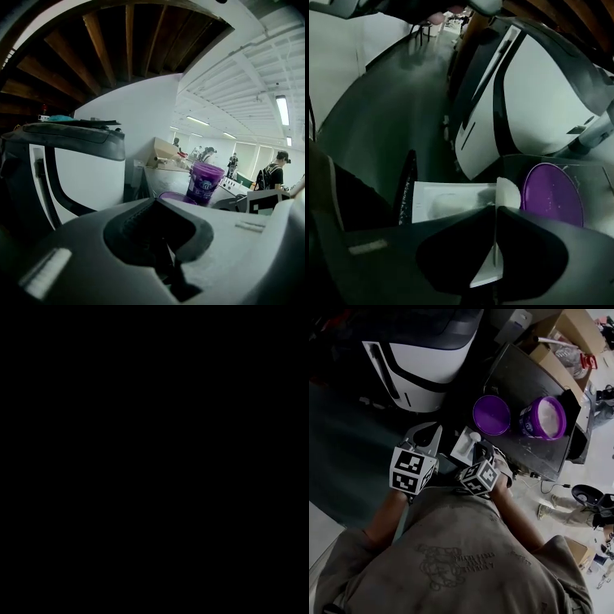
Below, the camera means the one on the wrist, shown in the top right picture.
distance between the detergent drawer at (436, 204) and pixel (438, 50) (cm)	311
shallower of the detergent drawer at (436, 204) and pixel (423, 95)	detergent drawer at (436, 204)
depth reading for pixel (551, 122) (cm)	31
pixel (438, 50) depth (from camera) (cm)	226
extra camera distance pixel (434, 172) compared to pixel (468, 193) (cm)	83
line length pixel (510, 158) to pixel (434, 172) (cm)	89
